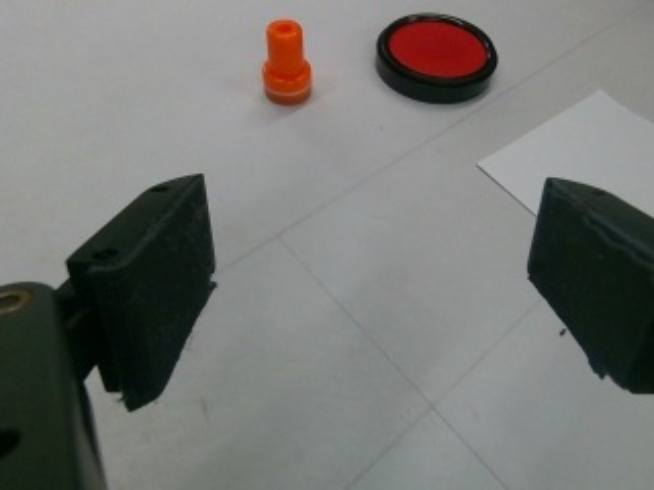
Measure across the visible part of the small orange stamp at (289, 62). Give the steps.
Real size ~ 2.1 cm
Opposite edges: (266, 62), (307, 62)
Size in pixels = 307 - 266 = 41 px
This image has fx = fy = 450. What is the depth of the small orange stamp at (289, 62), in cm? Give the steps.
Distance from the camera = focal length * real size / size in pixels = 450 * 2.1 / 41 = 23.0 cm
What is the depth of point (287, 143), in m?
0.219
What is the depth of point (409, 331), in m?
0.168
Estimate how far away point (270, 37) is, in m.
0.212
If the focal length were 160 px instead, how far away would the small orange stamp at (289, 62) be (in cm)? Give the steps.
Distance from the camera = focal length * real size / size in pixels = 160 * 2.1 / 41 = 8.2 cm
